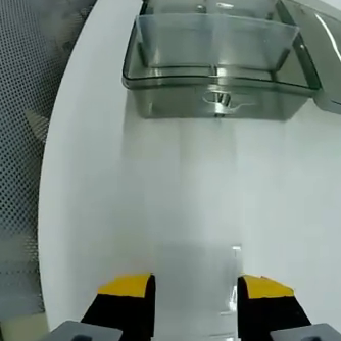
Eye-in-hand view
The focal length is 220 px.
How far does the spot at pixel (190, 189) lie from the point of view of this shot? Answer in centimeters. Leave out the unit. Answer: 13.6
Depth estimate for the box near (217, 53), please. Answer in centimeters. Leave out the unit. Answer: 14.8
Which object has the greater depth, the spot at pixel (149, 194) or the spot at pixel (105, 69)? Answer: spot at pixel (105, 69)
How far is it from the spot at pixel (253, 92) over to the box near (217, 53)? Answer in centimeters. Leave out the unit. Answer: 6.3
Is it the case that the spot at pixel (43, 157) is closer to the camera than the spot at pixel (253, 92)? Answer: no
